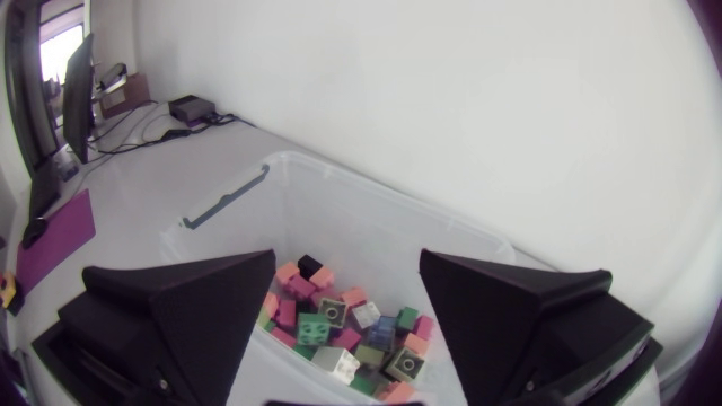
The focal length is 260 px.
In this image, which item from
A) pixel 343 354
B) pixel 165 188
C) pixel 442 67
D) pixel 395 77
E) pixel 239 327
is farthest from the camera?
pixel 165 188

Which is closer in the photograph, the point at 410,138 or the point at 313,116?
the point at 410,138

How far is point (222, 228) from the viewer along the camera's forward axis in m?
0.25

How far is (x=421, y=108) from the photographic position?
17.83 inches

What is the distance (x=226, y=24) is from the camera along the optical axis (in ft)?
2.08

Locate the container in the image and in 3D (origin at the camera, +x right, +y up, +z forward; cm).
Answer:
(226, 203), at (-12.9, -1.4, 24.5)

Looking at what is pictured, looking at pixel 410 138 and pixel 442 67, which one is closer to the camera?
pixel 442 67

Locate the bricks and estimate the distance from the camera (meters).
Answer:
(314, 329), 0.252 meters

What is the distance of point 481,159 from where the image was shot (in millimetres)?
429

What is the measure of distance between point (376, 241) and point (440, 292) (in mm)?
191

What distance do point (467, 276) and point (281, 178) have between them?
0.859ft

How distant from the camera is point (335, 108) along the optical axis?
568mm

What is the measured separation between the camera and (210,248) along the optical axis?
23.7 cm

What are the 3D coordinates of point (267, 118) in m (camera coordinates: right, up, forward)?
(-0.246, 0.212, 0.717)

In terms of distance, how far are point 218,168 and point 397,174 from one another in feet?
1.39

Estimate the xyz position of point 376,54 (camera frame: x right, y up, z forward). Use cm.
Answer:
(4.9, 26.3, 44.9)

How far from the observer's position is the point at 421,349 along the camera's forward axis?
25.3cm

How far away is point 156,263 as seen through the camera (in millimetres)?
331

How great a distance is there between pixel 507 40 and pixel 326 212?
0.38 metres
